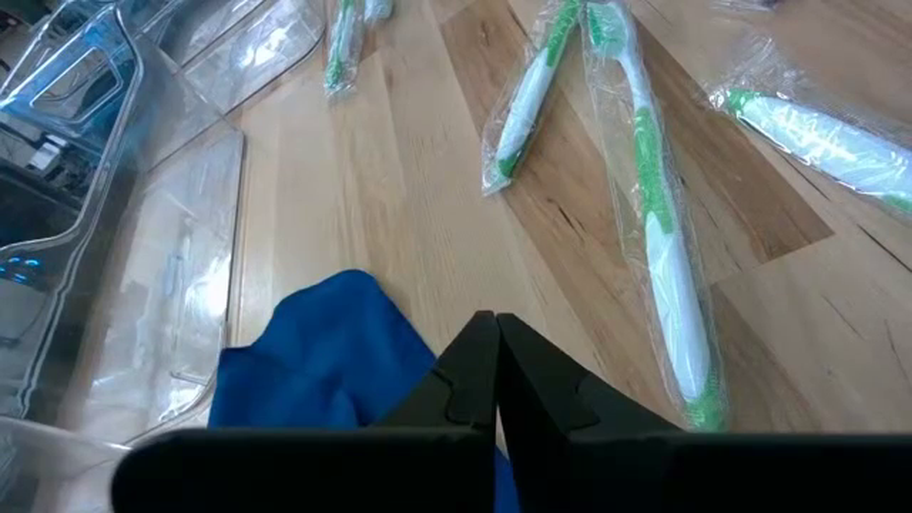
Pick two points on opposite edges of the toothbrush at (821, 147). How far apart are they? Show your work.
Physical span ≈ 1.4 cm
Opposite edges: (814, 164), (833, 118)
Apparent span = √((833 − 814)² + (164 − 118)²) = 50 px
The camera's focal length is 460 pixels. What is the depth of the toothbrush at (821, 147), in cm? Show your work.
Depth = focal length × physical span / apparent span = 460 × 1.4 / 50 = 12.9 cm
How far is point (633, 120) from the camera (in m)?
0.183
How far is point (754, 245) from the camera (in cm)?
14.1
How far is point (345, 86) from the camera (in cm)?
31.3
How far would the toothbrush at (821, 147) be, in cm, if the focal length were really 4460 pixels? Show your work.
Depth = focal length × physical span / apparent span = 4460 × 1.4 / 50 = 124.9 cm
